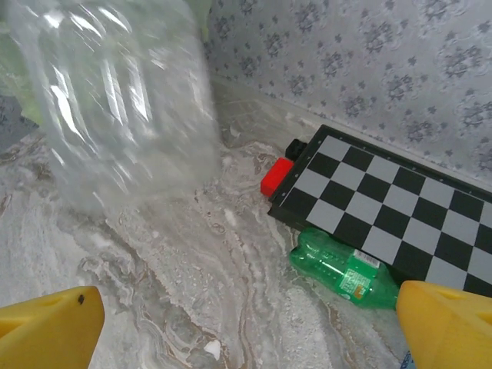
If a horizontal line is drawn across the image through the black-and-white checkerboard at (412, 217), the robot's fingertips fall below it.
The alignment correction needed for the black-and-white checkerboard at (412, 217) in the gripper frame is 22.5 cm right and 14.1 cm down.
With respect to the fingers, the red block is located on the right.
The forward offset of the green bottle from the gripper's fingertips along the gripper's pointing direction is 20.2 cm.
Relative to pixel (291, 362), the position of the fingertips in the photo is higher.
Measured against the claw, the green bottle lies right.
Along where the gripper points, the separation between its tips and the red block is 37.1 cm.
